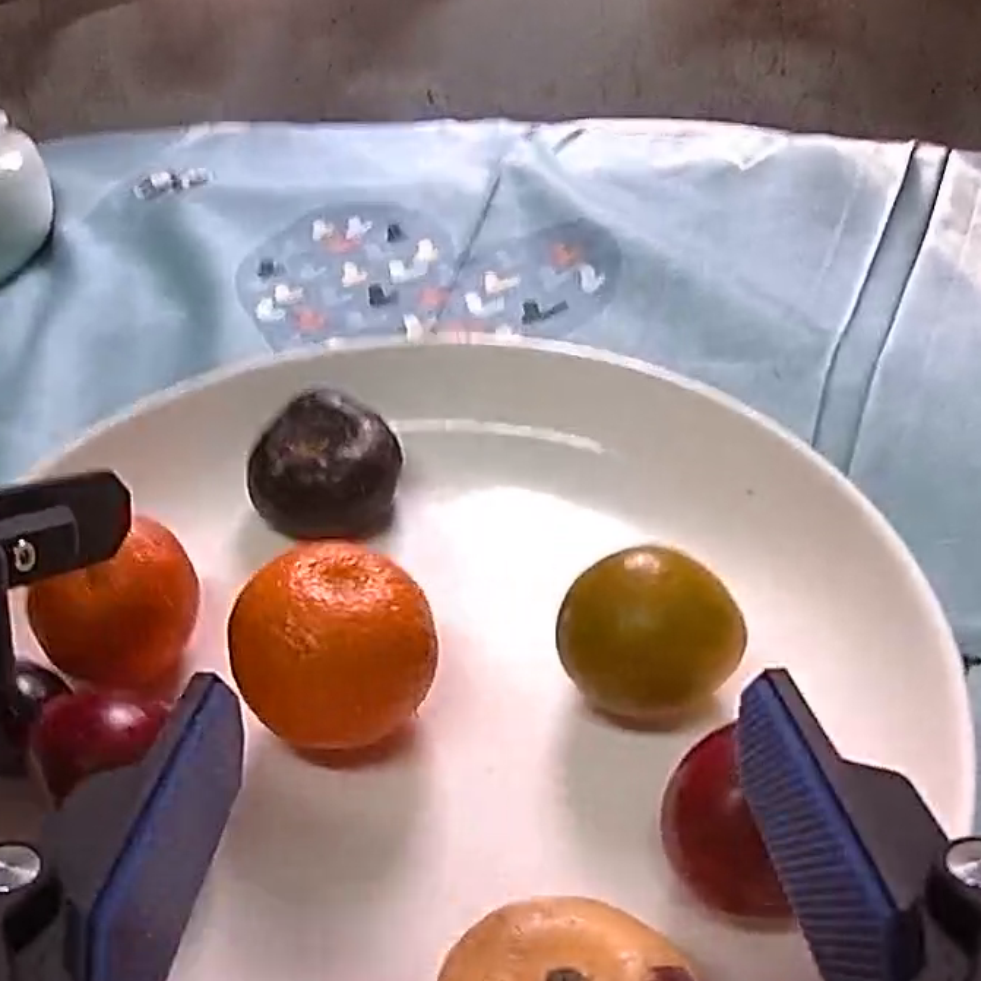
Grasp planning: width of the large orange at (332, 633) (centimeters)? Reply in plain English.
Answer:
A grasp on the large orange at (332, 633) requires a jaw opening of about 4.4 centimetres.
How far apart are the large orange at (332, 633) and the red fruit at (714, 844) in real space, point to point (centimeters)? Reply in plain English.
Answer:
distance from the large orange at (332, 633) to the red fruit at (714, 844) is roughly 8.6 centimetres
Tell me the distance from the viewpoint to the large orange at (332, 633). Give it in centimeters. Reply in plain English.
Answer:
The large orange at (332, 633) appears at a camera distance of 17.9 centimetres.
